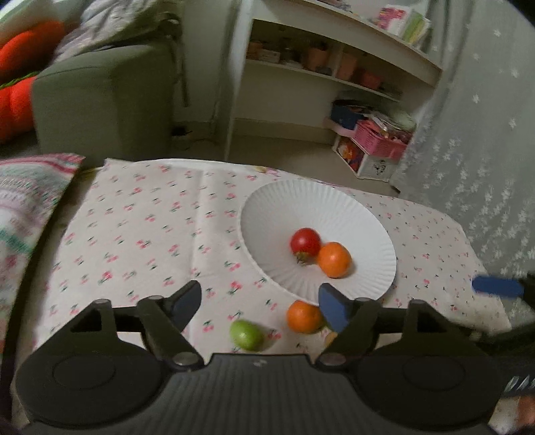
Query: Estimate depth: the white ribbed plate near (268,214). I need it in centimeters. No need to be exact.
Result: 32 cm.
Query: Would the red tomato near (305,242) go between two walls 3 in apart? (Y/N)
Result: Y.
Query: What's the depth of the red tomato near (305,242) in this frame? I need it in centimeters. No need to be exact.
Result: 29 cm.
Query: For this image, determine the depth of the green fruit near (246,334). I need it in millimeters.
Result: 213 mm.
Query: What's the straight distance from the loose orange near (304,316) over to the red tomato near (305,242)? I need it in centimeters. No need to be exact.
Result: 9 cm.
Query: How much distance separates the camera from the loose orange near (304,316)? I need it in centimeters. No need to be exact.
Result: 23 cm.
